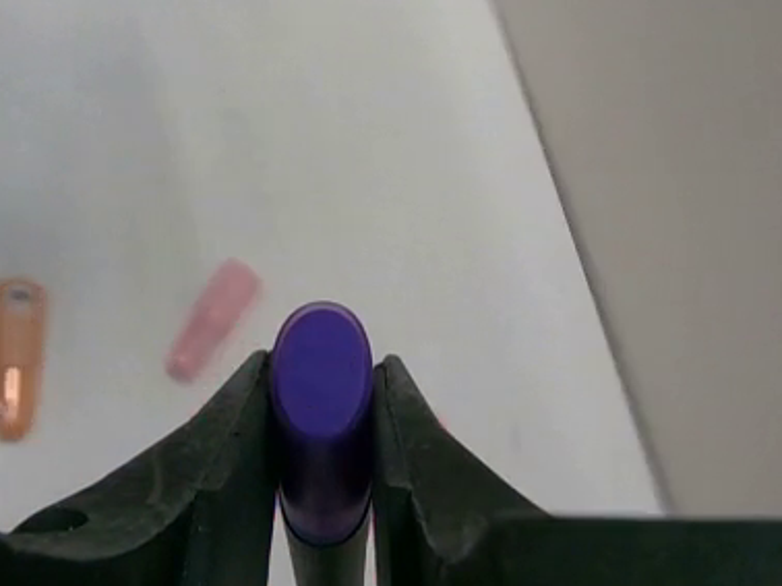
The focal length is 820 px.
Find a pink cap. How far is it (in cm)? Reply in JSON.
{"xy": [230, 288], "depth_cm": 51.5}
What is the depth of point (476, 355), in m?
0.616
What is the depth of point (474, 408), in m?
0.596
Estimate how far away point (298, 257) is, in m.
0.564
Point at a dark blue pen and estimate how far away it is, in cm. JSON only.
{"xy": [342, 371], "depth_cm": 12.1}
